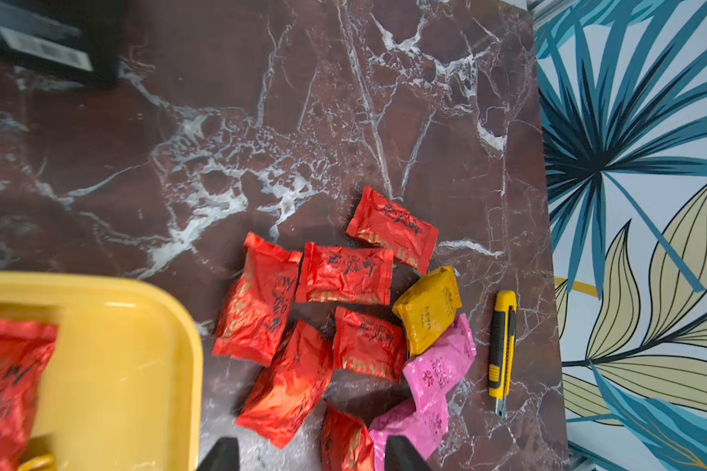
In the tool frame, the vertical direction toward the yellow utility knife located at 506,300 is down.
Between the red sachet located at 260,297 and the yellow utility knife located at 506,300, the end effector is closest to the red sachet.
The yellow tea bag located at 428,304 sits 27 centimetres from the gripper's fingertips.
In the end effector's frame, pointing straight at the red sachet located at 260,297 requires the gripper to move down.
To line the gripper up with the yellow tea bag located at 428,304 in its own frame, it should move 13 centimetres right and 9 centimetres down.
